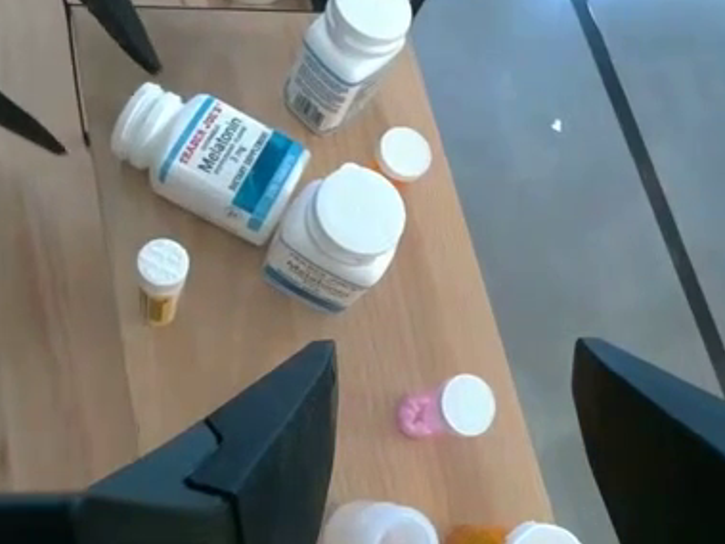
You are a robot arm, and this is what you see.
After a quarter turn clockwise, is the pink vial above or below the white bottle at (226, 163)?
below
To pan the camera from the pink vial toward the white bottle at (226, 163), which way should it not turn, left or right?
right
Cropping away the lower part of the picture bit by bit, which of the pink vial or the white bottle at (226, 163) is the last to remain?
the white bottle
